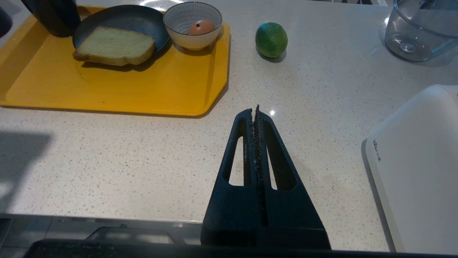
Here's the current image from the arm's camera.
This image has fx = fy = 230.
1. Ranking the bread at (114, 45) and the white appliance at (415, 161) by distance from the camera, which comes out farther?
The bread
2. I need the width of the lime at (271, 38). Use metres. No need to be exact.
0.07 metres
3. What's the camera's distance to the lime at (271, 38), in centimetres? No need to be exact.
46 centimetres
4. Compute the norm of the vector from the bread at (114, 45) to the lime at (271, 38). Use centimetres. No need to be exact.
31 centimetres
